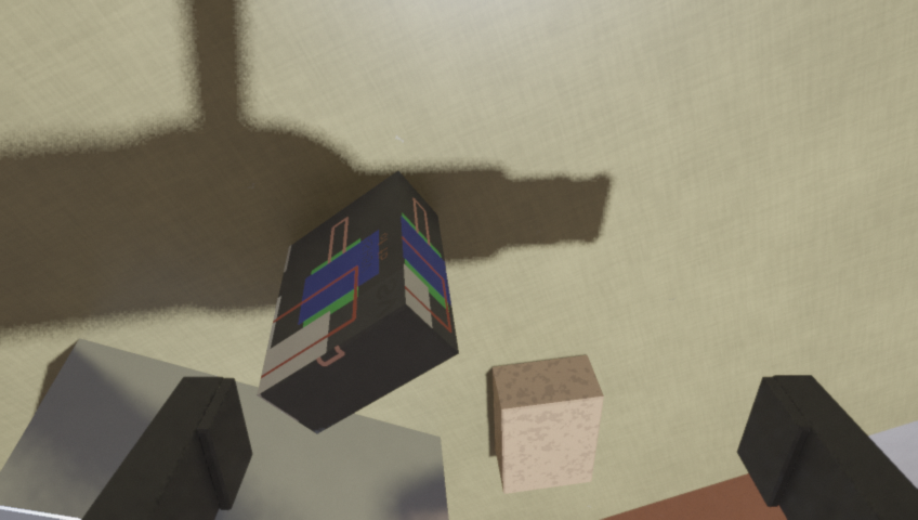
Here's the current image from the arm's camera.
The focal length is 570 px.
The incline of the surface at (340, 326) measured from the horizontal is 90°.
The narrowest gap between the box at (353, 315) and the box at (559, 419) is 84 mm.
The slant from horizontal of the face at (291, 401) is 0°.
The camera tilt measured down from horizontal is 53°.
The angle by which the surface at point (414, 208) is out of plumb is 0°.
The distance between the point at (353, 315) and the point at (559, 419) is 137 mm.
